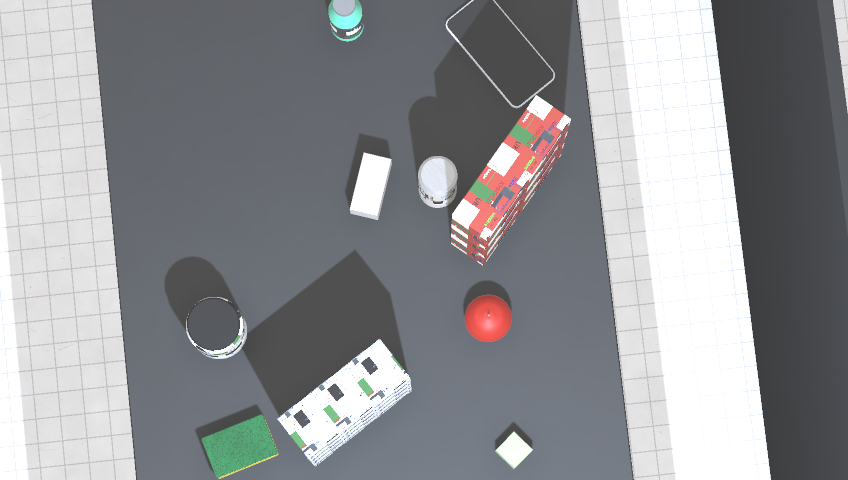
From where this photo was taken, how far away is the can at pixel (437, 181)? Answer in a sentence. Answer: The can at pixel (437, 181) sits about 3.61 metres away.
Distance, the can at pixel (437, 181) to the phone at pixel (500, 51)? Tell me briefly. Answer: Around 0.26 metres.
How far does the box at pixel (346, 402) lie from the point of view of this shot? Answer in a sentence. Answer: It's 3.48 metres away.
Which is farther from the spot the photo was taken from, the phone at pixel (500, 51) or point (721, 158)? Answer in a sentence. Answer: Point (721, 158) lies farther out.
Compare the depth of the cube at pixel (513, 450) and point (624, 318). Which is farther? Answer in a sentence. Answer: It would be point (624, 318).
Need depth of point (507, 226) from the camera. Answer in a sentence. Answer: The camera is 3.67 metres from point (507, 226).
